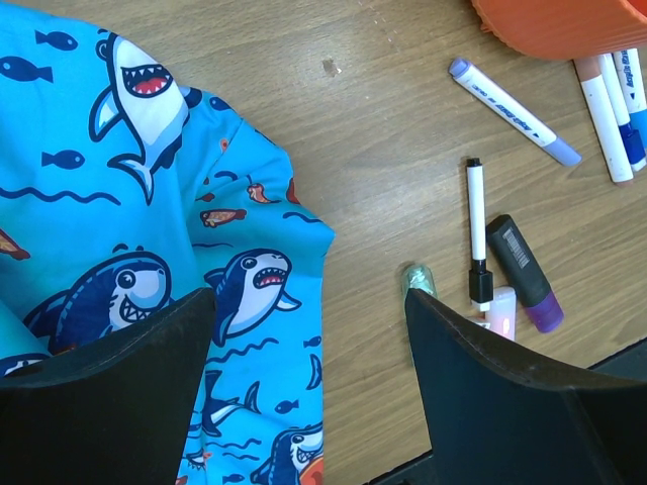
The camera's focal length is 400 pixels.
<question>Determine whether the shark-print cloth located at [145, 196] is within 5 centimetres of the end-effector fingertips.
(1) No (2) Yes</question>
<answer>1</answer>
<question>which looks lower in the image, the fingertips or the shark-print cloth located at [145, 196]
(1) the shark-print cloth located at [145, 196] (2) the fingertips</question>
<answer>2</answer>
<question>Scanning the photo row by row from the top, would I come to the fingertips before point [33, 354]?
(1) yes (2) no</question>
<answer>1</answer>
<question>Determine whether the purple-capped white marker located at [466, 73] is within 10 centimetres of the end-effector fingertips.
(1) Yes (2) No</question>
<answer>2</answer>
